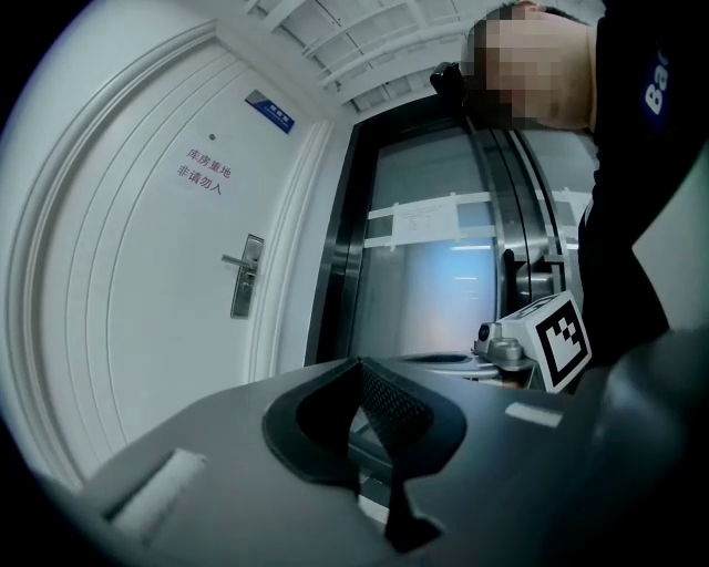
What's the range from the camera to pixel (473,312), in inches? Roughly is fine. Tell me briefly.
About 22 inches from the camera.
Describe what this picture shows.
A fisheye view over a dark gripper shows a closed white door with a metal handle, a dark-framed glass door beside it, and a person in dark clothing on the right near a white block with a black-and-white marker.
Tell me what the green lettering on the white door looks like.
The lettering on the white door is red rather than green, and it is two lines of Chinese characters.
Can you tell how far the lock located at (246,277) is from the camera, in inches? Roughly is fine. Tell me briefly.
Looks like 23 inches.
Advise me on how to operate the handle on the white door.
Grip the lever near its free end, press it down until the latch releases, then gently push or pull the door.
